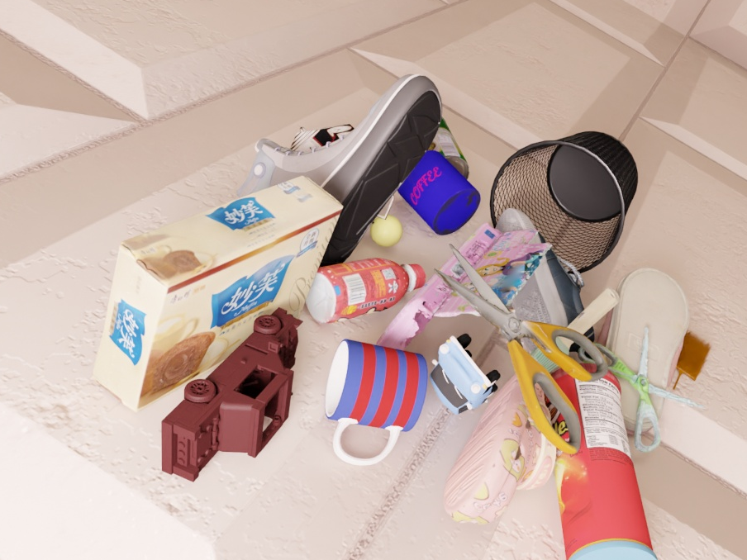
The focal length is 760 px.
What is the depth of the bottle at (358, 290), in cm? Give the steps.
Edges: (306, 299), (426, 275)
Real size across the view ≈ 13.3 cm
Size in pixels = √((426 − 306)² + (299 − 275)²) = 122 px
Depth = focal length × real size / size in pixels = 760 × 13.3 / 122 = 82.9 cm
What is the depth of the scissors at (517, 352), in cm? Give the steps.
Edges: (451, 246), (579, 446)
Real size across the view ≈ 22.6 cm
Size in pixels = √((579 − 451)² + (446 − 246)²) = 237 px
Depth = focal length × real size / size in pixels = 760 × 22.6 / 237 = 72.5 cm
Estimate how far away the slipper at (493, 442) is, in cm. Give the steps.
Edges: (517, 380), (445, 511)
Real size across the view ≈ 14.1 cm
Size in pixels = √((517 − 445)² + (511 − 380)²) = 149 px
Depth = focal length × real size / size in pixels = 760 × 14.1 / 149 = 71.9 cm
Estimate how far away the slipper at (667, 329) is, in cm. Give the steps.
Edges: (668, 274), (628, 431)
Real size across the view ≈ 20.4 cm
Size in pixels = √((668 − 628)² + (431 − 274)²) = 162 px
Depth = focal length × real size / size in pixels = 760 × 20.4 / 162 = 95.7 cm
